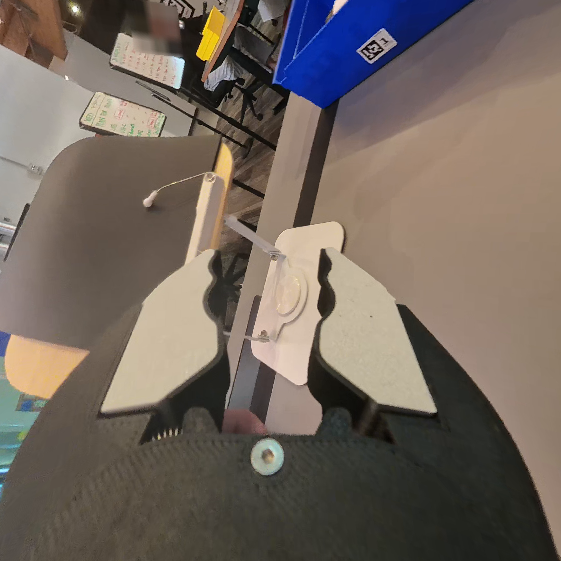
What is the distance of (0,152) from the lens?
311.1 cm

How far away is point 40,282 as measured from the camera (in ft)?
1.079

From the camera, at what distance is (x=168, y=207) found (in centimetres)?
31.1

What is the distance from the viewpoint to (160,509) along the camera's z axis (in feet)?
0.142

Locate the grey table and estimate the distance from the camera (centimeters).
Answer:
(467, 231), 23.5 centimeters

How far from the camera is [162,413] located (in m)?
0.061

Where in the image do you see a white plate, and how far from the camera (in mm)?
[295, 298], 387 mm

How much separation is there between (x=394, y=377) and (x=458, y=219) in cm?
23.1

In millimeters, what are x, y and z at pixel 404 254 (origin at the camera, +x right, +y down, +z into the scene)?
(126, -28, 277)

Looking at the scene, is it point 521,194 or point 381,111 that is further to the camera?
point 381,111

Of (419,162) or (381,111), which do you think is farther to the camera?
(381,111)

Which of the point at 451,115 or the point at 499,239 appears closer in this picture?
the point at 499,239

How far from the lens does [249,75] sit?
137.23 inches

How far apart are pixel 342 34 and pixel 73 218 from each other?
1.387 feet

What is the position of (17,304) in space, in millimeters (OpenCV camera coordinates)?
(-340, 30, 329)

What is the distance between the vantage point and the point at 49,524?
41 mm

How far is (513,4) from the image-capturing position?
0.810 feet

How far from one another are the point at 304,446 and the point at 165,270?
0.905 feet

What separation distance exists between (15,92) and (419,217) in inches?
200.77
